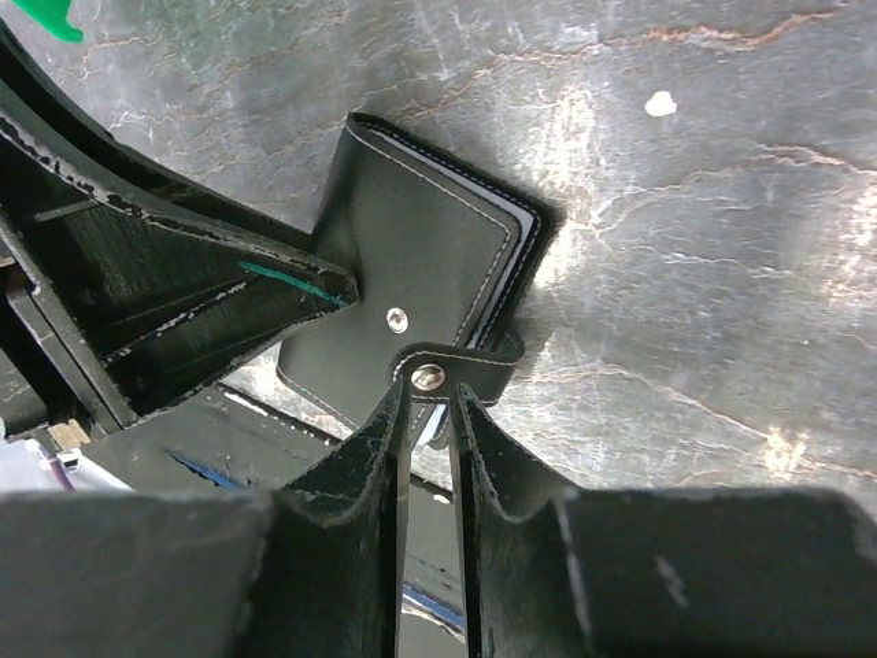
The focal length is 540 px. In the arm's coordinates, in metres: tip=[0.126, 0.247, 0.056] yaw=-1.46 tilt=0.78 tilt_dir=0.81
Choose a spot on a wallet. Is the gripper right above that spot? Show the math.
Wallet: at (443, 246)
Spot straight below the gripper: (434, 390)
Error right in the picture ≈ -0.012 m
Error up in the picture ≈ 0.037 m
Picture right, in the arm's axes = (cos(yaw), sin(yaw)) = (cos(-1.46), sin(-1.46)) = (0.111, -0.994)
Picture up, in the arm's axes = (-sin(yaw), cos(yaw)) = (0.994, 0.111)
Move = error right · picture right + error up · picture up = -0.012 · (0.111, -0.994) + 0.037 · (0.994, 0.111) = (0.035, 0.016) m
New position = tip + move = (0.126, 0.247) + (0.035, 0.016) = (0.161, 0.263) m
Distance to move = √(0.035² + 0.016²) = 0.038 m
Lined up (within 0.02 m)? 0.038 ≥ 0.02, so no
